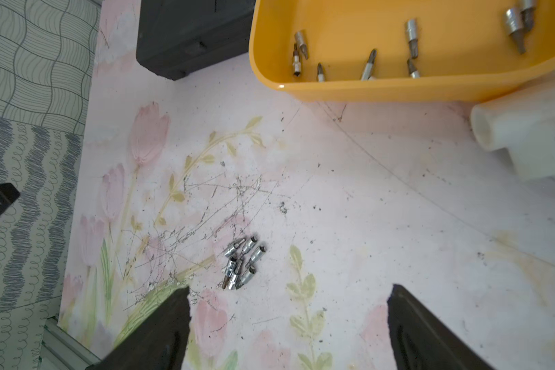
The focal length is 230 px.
(1) remaining end effector advance to the white fitting at (536, 121)?
1) 83 mm
2) 163 mm
3) 42 mm
Solution: 1)
(2) Does the robot need to move its hand up or down, as its camera sees things, to point at the white fitting at (536, 121)?
1) up
2) down
Solution: 1)
(3) How far across, left or right, is the shallow yellow plastic storage box at (351, 6) from the jaws?
1) 69 mm left
2) 69 mm right
Solution: 2)
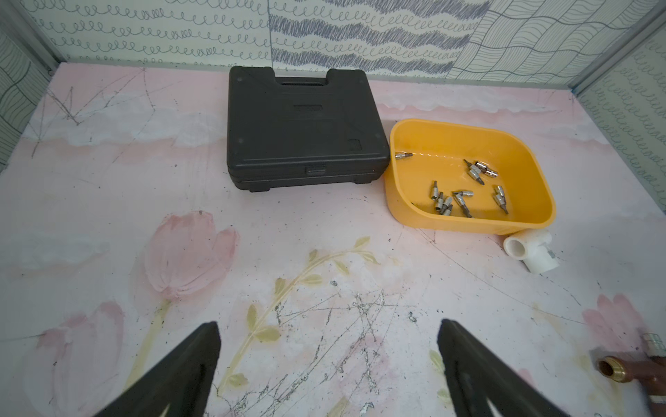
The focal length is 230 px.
(4) remaining end effector advance to the shallow yellow plastic storage box at (440, 142)?
1) 695 mm
2) 1407 mm
3) 343 mm
Solution: 3)
(5) Does the robot need to move its hand up or down, as its camera sees things, to point at the black tool case at (306, 135)?
1) down
2) up
Solution: 2)
(6) How far across, left or right, is the black tool case at (306, 135) from the jaws?
1) 31 mm right
2) 31 mm left
Solution: 2)
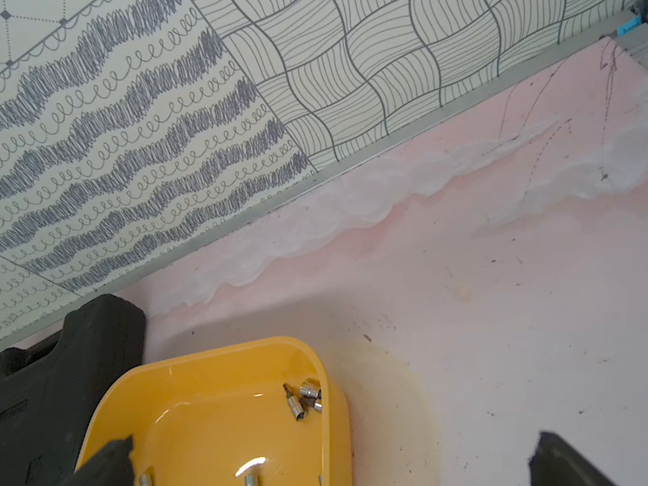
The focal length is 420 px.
(7) remaining end effector advance to the shallow yellow plastic storage box at (205, 413)?
1) 219 mm
2) 120 mm
3) 402 mm
4) 65 mm
Solution: 1)
(8) How far across, left or right, is the shallow yellow plastic storage box at (205, 413) from the jaws?
1) 119 mm right
2) 119 mm left
Solution: 2)
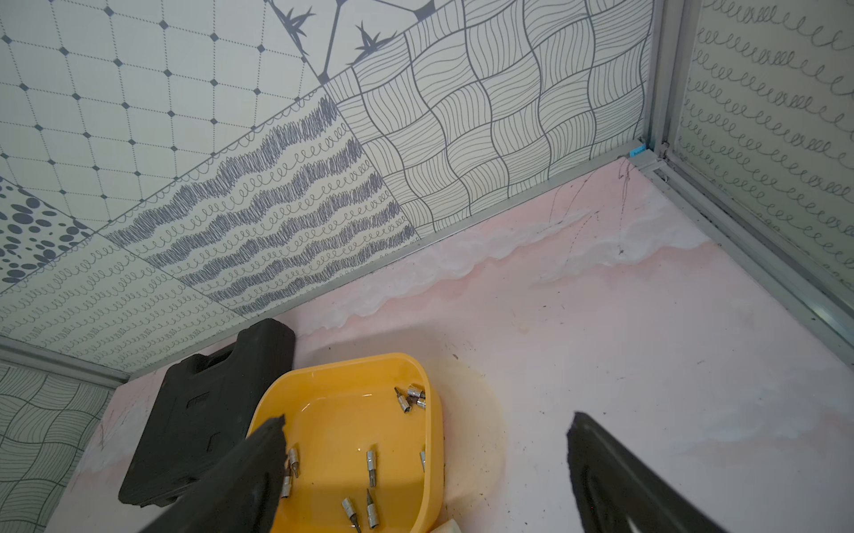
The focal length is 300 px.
(9) remaining end effector advance to the shallow yellow plastic storage box at (336, 402)?
1) 398 mm
2) 219 mm
Solution: 2)
(10) How far across, left or right, is the shallow yellow plastic storage box at (336, 402) from the jaws?
1) 120 mm right
2) 120 mm left
Solution: 2)
